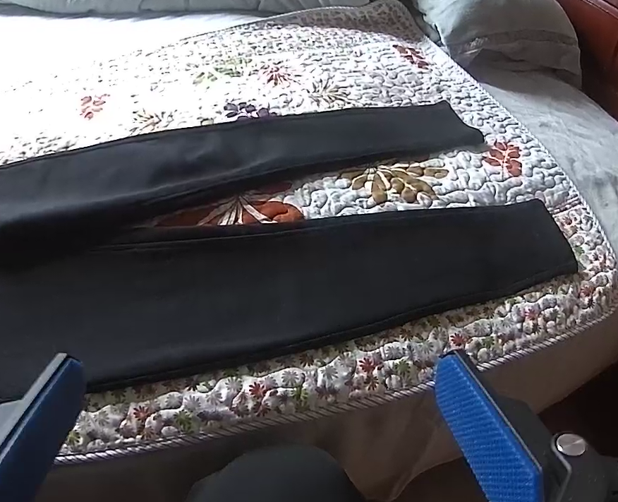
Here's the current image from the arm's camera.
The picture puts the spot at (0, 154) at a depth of 54.5cm.
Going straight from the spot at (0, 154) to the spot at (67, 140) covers 12.2cm.
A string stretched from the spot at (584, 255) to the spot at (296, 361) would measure 41.0cm.
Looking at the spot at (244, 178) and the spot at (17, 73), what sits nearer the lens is the spot at (244, 178).
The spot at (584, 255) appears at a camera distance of 49.7cm.
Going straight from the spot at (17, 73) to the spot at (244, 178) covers 72.3cm.
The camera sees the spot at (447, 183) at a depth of 54.8cm.
